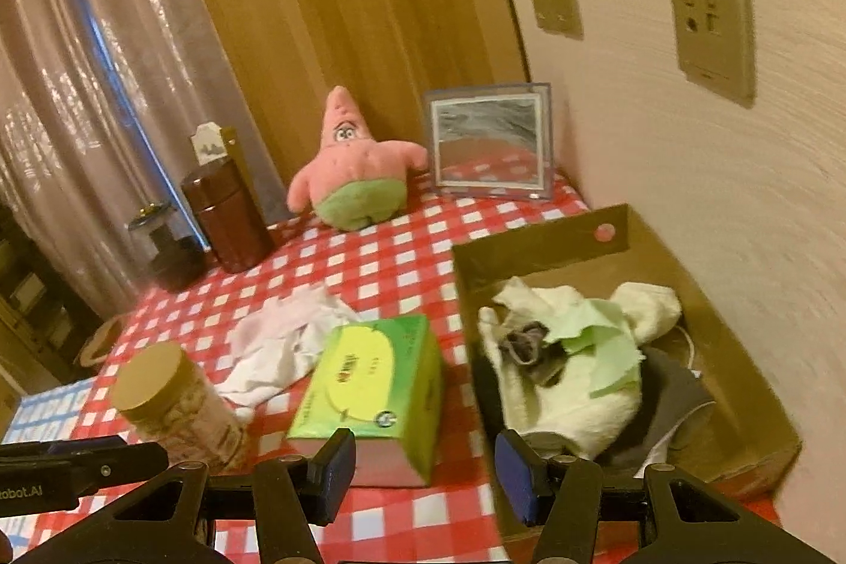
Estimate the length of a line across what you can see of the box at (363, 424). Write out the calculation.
True size ≈ 14.4 cm
Endpoints: (354, 485), (380, 320)
Apparent size = sqrt((380 - 354)^2 + (485 - 320)^2) = 167 px
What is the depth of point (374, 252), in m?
0.656
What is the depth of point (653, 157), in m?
0.358
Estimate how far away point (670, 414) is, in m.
0.246
